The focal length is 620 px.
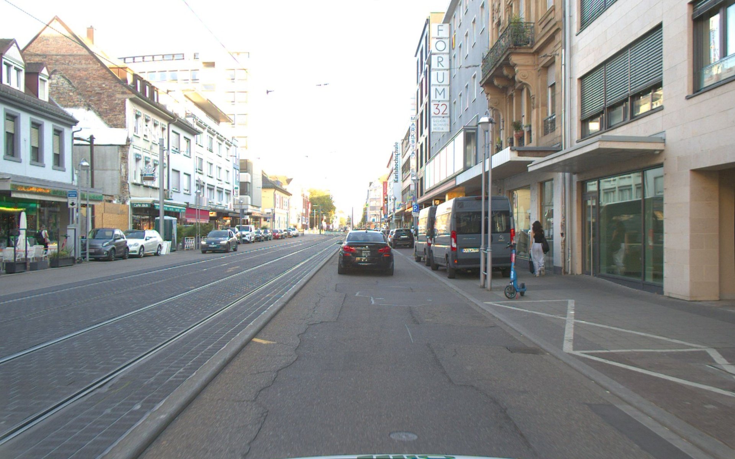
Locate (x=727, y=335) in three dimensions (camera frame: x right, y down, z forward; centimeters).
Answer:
(513, 151, 896)

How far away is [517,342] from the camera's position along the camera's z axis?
356 inches

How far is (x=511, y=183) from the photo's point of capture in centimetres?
2719

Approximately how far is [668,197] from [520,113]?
13.7 meters

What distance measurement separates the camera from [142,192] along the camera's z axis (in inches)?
1829

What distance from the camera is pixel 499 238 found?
1908 centimetres

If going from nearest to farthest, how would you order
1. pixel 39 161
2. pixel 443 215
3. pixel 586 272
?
pixel 586 272, pixel 443 215, pixel 39 161

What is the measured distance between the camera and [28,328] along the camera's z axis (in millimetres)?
9021

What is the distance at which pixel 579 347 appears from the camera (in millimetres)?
8406

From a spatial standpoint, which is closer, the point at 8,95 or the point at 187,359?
the point at 187,359

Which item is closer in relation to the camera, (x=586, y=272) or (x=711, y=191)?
(x=711, y=191)

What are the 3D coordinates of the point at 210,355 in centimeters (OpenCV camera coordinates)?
(-187, 142, 709)

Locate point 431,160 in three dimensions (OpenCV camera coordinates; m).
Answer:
(4.71, -5.12, 50.55)

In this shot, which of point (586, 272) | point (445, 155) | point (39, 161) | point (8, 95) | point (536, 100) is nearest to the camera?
point (586, 272)

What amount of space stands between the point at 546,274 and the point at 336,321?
10.5 m

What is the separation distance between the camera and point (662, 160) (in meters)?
14.0

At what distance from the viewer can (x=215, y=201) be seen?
70562 mm

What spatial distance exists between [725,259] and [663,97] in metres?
3.67

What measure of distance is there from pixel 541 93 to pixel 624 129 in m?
7.53

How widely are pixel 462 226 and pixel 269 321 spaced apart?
1385cm

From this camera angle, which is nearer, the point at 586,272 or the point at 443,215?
the point at 586,272

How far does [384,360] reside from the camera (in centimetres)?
747

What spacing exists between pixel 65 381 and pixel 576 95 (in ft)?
56.4
